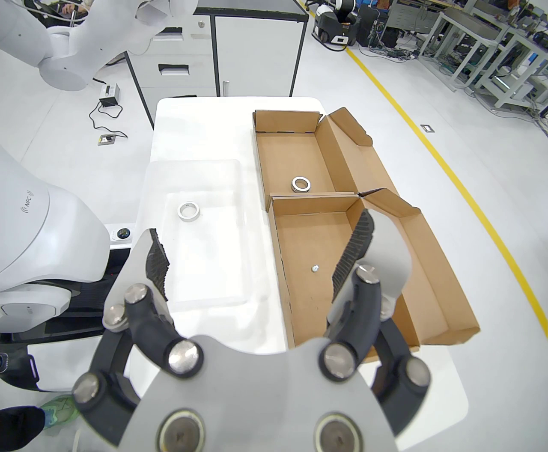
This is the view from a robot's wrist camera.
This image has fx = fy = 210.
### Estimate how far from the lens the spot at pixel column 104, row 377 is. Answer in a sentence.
The estimated depth of the spot at pixel column 104, row 377 from the camera is 6.2 cm.

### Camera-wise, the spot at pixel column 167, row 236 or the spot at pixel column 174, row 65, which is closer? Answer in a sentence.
Between the spot at pixel column 167, row 236 and the spot at pixel column 174, row 65, the one that comes first in depth is the spot at pixel column 167, row 236.

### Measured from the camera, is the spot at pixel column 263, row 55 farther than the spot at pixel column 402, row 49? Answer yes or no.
No

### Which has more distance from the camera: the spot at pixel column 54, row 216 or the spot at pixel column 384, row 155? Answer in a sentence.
As for the spot at pixel column 384, row 155 and the spot at pixel column 54, row 216, the farther away is the spot at pixel column 384, row 155.

